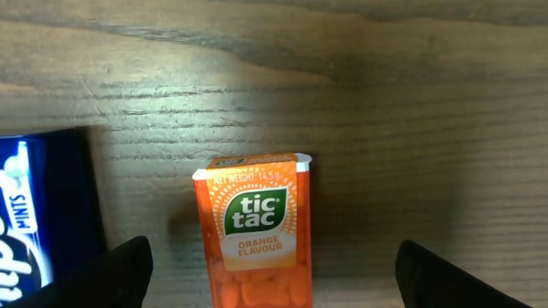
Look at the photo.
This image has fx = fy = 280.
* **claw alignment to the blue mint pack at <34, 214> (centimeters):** 7.0 left and 2.2 up
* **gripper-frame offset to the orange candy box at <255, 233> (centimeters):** 0.4 left, 1.3 up and 0.2 back
